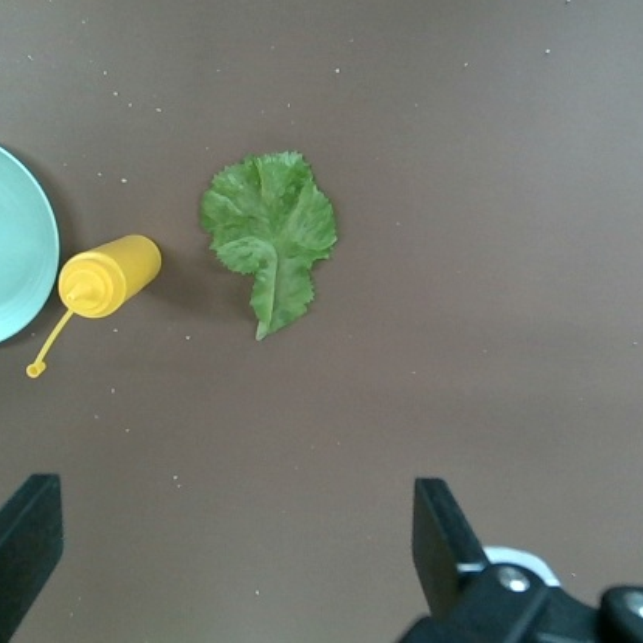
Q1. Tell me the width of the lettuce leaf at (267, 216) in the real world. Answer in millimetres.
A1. Maybe 110 millimetres.

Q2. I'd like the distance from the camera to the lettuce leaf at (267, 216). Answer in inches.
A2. Depth: 21.4 inches.

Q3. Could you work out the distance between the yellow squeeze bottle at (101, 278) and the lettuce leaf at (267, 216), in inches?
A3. I get 7.2 inches.

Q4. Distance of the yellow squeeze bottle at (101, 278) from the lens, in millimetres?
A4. Roughly 409 millimetres.

